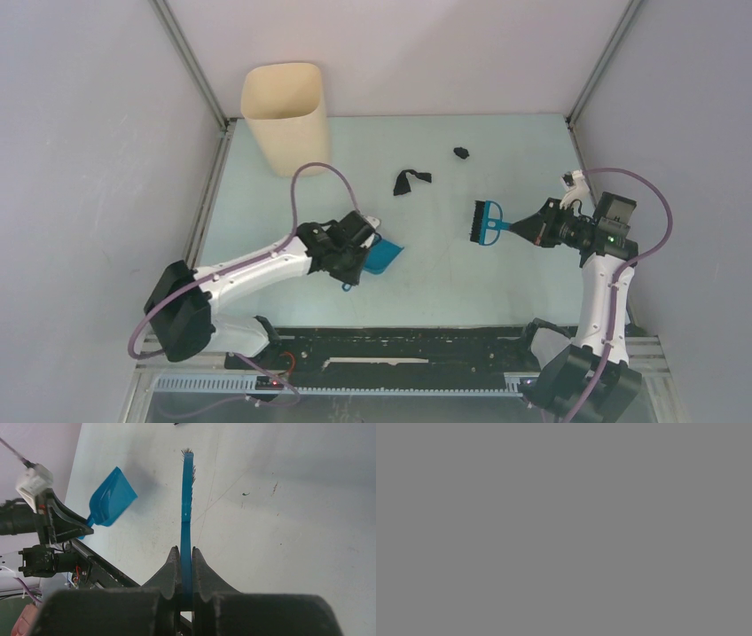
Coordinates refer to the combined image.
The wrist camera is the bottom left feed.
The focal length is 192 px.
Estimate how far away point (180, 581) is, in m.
0.08
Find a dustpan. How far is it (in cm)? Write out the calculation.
Position in the image: (110, 498)
Edge pixels: (87, 525), (127, 480)
Span in pixels = √((127 - 87)² + (525 - 480)²) = 60 px
Real span ≈ 14.1 cm
Distance from the camera = focal length × real span / span in pixels = 192 × 14.1 / 60 = 45.1 cm
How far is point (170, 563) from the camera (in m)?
0.10
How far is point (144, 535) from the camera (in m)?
0.46
